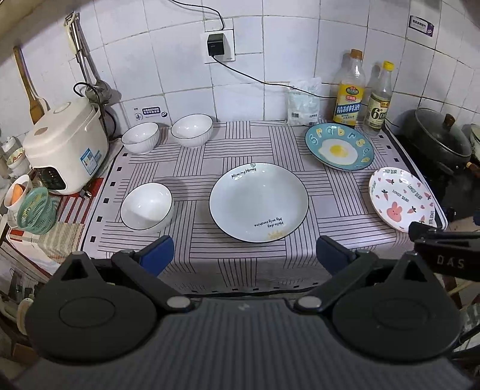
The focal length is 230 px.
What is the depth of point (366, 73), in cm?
55.1
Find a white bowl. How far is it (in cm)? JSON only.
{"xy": [192, 130], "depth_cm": 62.7}
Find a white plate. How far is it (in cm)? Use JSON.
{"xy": [259, 202], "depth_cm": 47.2}
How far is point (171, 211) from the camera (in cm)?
43.2
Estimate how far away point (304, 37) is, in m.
0.486
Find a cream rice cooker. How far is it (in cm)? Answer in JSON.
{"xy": [65, 146], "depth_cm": 41.8}
